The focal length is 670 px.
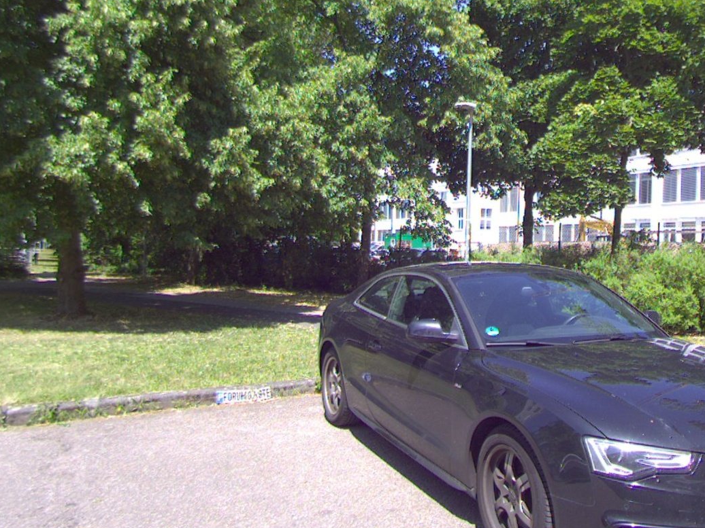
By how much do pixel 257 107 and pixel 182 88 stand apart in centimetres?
121

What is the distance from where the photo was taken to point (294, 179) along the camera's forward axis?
39.6ft

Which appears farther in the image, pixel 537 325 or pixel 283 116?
pixel 283 116

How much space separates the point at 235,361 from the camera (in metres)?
7.93

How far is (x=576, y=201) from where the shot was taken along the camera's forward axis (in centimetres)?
1372

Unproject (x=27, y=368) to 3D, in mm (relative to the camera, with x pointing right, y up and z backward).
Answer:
(-3364, -1057, -7654)

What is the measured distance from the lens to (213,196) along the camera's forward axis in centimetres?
1183

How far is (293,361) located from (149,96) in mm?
4883

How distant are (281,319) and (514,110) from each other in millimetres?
8213

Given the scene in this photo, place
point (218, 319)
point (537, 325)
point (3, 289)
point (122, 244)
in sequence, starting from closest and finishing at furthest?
point (537, 325) → point (218, 319) → point (3, 289) → point (122, 244)

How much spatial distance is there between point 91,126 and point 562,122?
934cm

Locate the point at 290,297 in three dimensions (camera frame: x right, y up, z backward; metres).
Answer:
(-1.53, -0.83, -17.61)

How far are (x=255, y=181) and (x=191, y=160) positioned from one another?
3.44 feet

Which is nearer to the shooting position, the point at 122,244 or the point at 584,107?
the point at 584,107

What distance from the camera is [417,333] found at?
13.0 ft

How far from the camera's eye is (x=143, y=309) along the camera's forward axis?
1478 centimetres

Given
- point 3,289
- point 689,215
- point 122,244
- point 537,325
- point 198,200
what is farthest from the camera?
point 689,215

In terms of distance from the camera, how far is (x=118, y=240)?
111ft

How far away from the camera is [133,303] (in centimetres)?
1592

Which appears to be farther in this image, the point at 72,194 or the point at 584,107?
the point at 584,107

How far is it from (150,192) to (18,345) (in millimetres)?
3024

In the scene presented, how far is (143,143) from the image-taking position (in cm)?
1027

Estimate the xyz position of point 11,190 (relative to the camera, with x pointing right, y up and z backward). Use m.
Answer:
(-5.49, 1.16, -11.89)
